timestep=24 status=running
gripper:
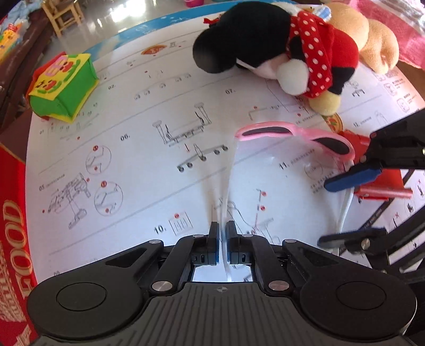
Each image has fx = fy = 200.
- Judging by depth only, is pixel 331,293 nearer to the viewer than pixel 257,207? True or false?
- true
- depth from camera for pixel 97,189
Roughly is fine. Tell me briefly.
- Pixel 97,189 appears at a camera distance of 0.18 meters.
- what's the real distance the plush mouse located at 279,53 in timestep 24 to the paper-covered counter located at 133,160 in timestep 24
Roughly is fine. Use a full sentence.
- From the plush mouse located at 279,53 in timestep 24 to the paper-covered counter located at 133,160 in timestep 24 it is 0.19 meters.
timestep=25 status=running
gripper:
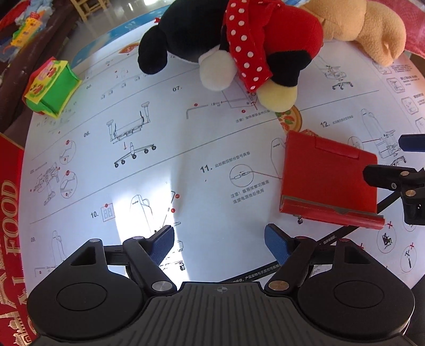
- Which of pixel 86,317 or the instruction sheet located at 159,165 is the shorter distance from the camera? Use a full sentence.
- Depth-wise, of pixel 86,317 and the instruction sheet located at 159,165, the nearer is pixel 86,317.
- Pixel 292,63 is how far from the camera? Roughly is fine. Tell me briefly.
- The depth of pixel 292,63 is 0.14 meters.
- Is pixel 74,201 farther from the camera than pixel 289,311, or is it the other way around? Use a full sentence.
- Between pixel 74,201 and pixel 289,311, the one lying at greater depth is pixel 74,201.
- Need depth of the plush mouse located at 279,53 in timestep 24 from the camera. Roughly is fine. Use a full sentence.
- The camera sees the plush mouse located at 279,53 in timestep 24 at a depth of 0.17 meters.
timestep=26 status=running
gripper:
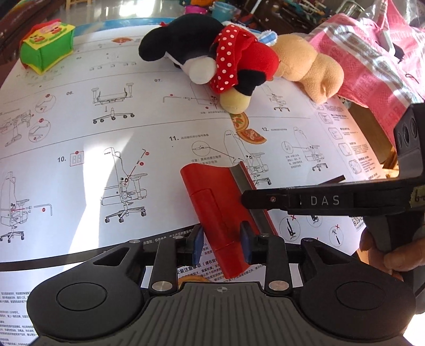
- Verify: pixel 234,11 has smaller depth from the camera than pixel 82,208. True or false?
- false
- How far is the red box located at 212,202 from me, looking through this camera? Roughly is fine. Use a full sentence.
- From where the picture was taken, the red box located at 212,202 is about 0.16 meters away.
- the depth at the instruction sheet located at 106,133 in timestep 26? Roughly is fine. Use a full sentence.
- The distance from the camera to the instruction sheet located at 106,133 in timestep 26 is 0.19 meters.
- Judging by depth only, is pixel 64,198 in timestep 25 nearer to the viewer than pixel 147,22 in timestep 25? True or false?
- true
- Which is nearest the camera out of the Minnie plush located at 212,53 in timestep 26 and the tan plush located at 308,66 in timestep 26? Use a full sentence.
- In the depth comparison of the Minnie plush located at 212,53 in timestep 26 and the tan plush located at 308,66 in timestep 26, the closer one is the Minnie plush.
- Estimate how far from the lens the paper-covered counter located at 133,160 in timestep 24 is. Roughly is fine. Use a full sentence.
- The z-distance from the camera to the paper-covered counter located at 133,160 in timestep 24 is 0.19 meters.
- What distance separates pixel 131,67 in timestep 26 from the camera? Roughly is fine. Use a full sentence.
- The camera is separated from pixel 131,67 in timestep 26 by 0.25 meters.
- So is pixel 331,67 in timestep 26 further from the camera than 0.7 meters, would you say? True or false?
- false
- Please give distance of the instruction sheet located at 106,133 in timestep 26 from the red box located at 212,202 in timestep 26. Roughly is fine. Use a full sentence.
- From the instruction sheet located at 106,133 in timestep 26 to the red box located at 212,202 in timestep 26 it is 0.15 meters.
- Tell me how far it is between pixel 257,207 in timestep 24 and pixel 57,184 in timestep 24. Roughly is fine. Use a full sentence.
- The actual distance between pixel 257,207 in timestep 24 and pixel 57,184 in timestep 24 is close to 0.23 meters.
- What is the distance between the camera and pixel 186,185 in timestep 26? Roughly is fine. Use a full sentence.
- Looking through the camera, pixel 186,185 in timestep 26 is about 0.17 meters away.
